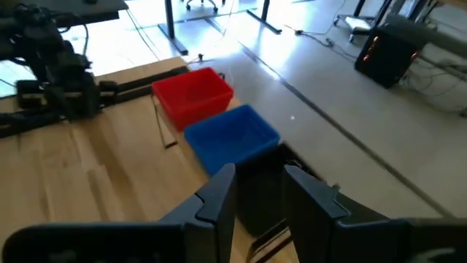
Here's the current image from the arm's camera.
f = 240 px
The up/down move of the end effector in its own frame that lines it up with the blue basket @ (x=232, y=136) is 0.14 meters down.
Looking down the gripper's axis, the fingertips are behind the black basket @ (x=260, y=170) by 0.32 meters.
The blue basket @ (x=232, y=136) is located 0.43 meters from the end effector's fingertips.
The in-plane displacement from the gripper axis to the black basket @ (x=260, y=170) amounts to 0.03 meters right and 0.18 meters down.
